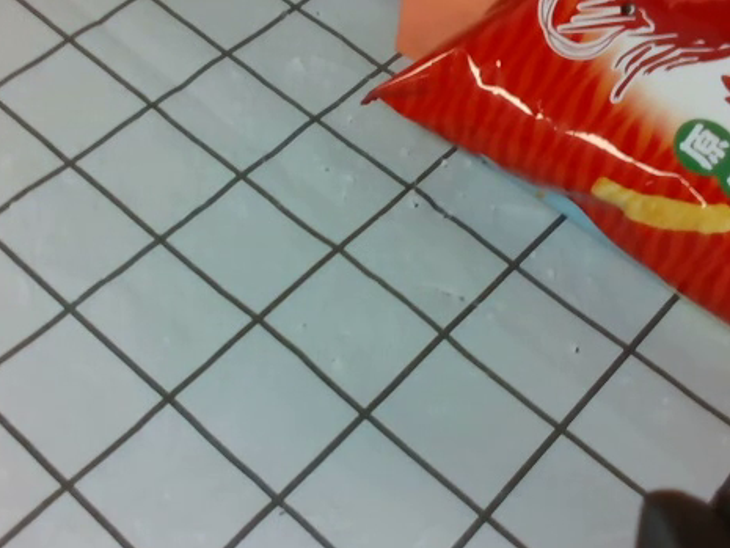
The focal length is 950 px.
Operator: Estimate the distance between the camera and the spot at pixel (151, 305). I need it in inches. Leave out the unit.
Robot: 12.3
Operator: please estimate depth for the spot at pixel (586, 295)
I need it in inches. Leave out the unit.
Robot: 13.2
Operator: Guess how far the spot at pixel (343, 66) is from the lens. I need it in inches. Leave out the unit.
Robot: 14.9
